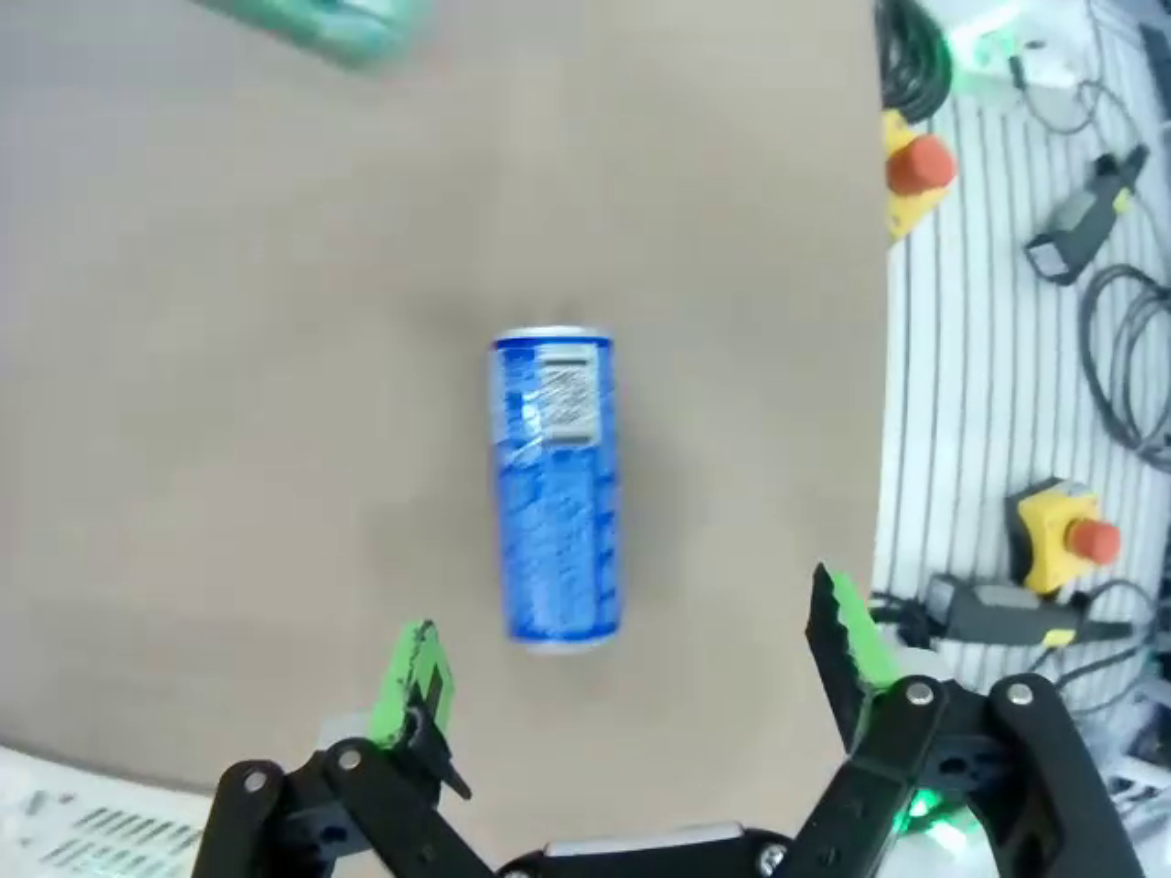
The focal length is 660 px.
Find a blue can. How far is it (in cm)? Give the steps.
Pixel: (555, 434)
Edges: (549, 328), (563, 650)
Span in pixels = sqrt((563 - 549)^2 + (650 - 328)^2) = 322 px
Real span: about 13.1 cm
Distance from the camera = focal length * real span / span in pixels = 660 * 13.1 / 322 = 26.9 cm
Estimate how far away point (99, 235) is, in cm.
26.3
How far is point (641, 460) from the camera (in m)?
0.315
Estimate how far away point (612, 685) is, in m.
0.324
